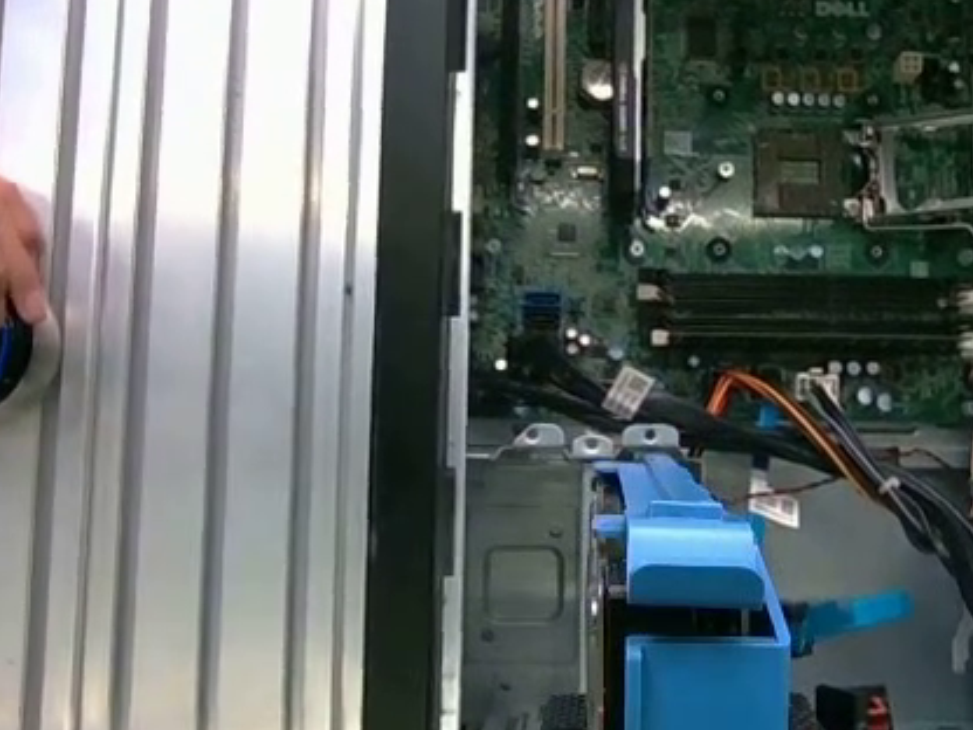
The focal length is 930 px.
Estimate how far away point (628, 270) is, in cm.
43.3
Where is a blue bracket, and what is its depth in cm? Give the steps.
Position in the image: (705, 696)
Edges: (625, 660), (788, 646)
Apparent size = sqrt((788 - 625)^2 + (660 - 646)^2) = 164 px
True size ≈ 2.0 cm
Distance from the camera = focal length * true size / apparent size = 930 * 2.0 / 164 = 11.3 cm
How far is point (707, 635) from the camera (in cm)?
11.8
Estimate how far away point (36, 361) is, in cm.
42.5
